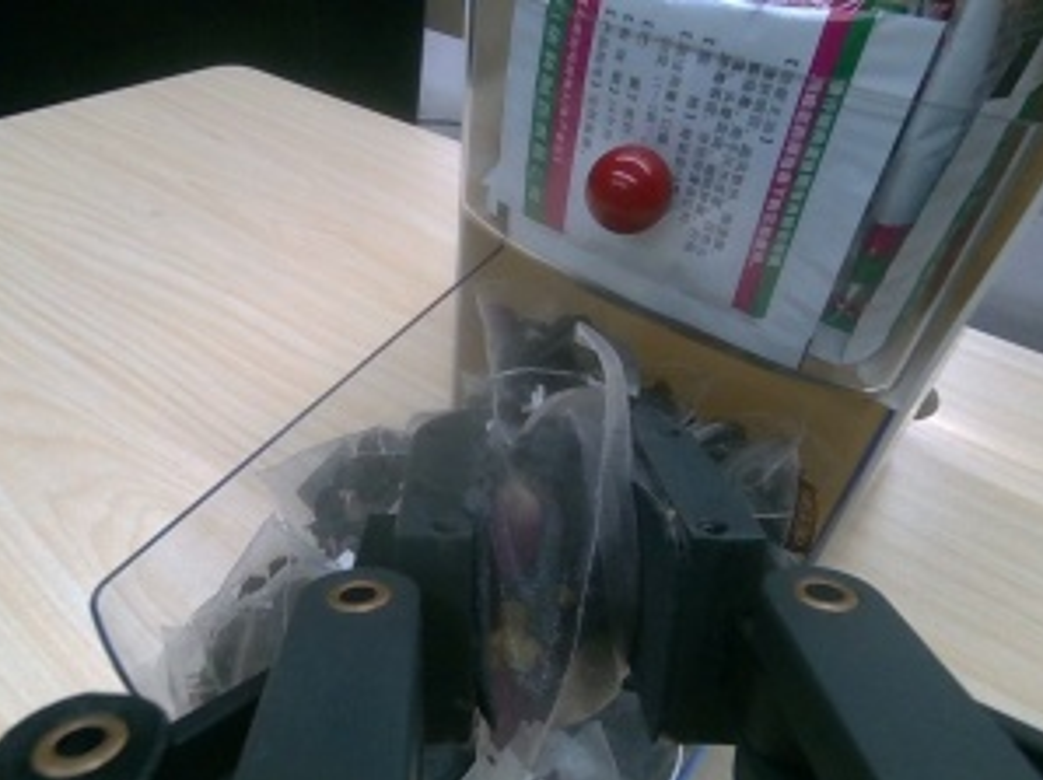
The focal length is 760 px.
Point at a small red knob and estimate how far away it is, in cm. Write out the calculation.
Location: (628, 187)
Opposite edges: (628, 145), (628, 232)
Apparent span = 232 − 145 = 87 px
True span ≈ 1.7 cm
Distance = focal length × true span / apparent span = 760 × 1.7 / 87 = 14.9 cm
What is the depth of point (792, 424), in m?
0.194
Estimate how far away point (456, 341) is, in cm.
22.5
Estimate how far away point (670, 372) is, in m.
0.216
